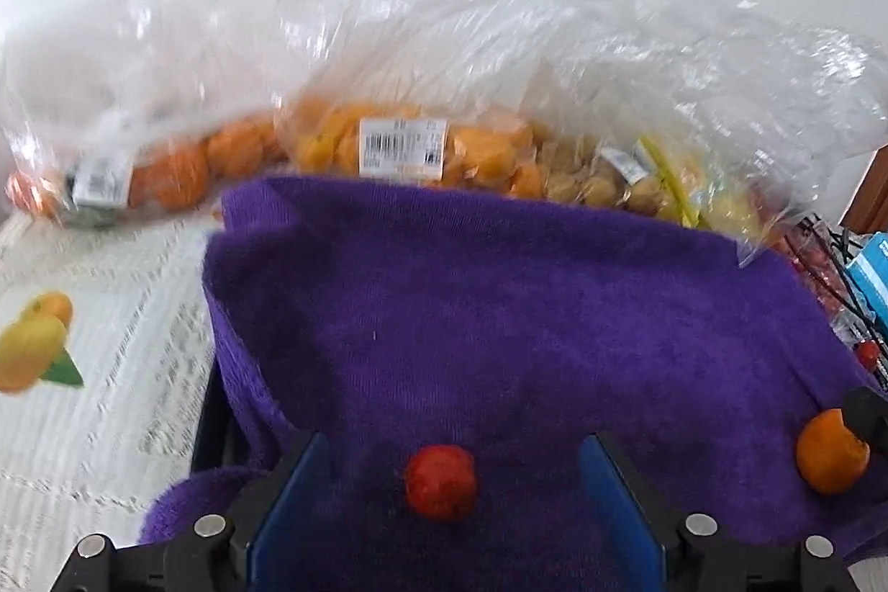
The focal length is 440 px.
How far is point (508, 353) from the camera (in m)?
0.192
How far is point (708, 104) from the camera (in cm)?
19.5
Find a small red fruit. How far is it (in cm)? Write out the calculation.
Position in the image: (440, 481)
Opposite edges: (404, 482), (477, 482)
Apparent size = 477 − 404 = 73 px
Real size ≈ 2.2 cm
Depth = focal length × real size ÷ apparent size = 440 × 2.2 ÷ 73 = 13.3 cm
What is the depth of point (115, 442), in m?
0.129
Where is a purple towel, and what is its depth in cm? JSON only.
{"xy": [499, 326], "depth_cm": 20.3}
